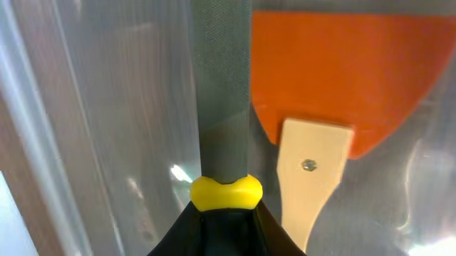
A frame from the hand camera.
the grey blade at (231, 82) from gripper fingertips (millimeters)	54
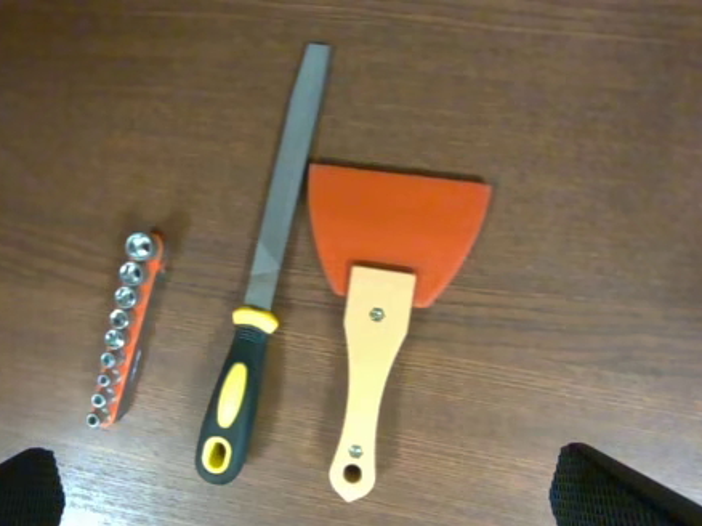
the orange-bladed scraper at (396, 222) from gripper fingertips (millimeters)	205
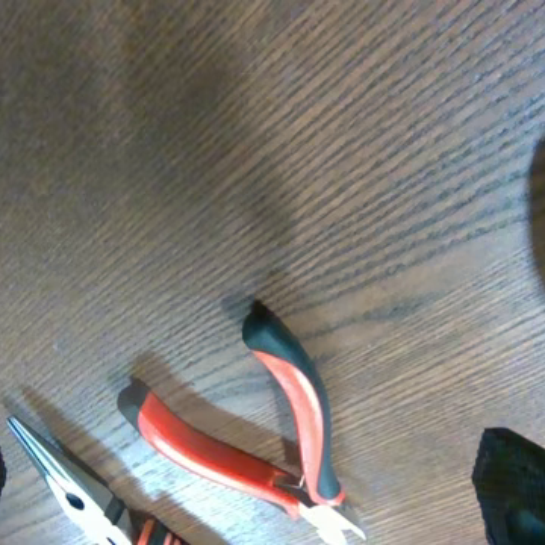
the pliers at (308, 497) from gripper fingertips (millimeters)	105
